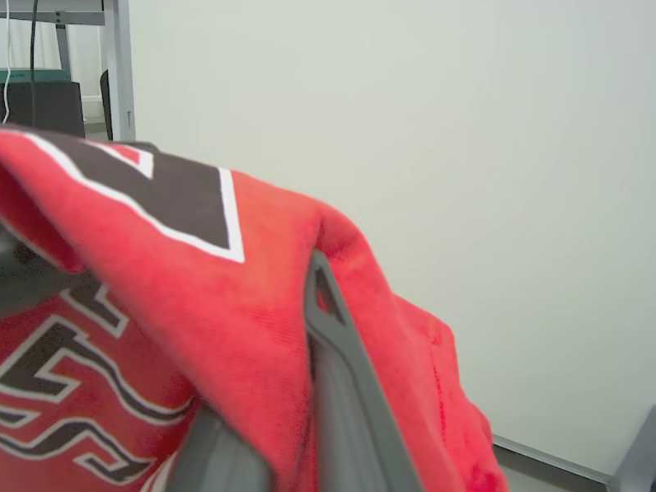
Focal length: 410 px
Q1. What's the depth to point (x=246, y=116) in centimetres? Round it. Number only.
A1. 66

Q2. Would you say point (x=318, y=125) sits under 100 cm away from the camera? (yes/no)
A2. yes

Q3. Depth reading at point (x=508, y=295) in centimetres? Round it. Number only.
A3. 60

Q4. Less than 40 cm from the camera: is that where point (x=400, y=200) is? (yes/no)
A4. no

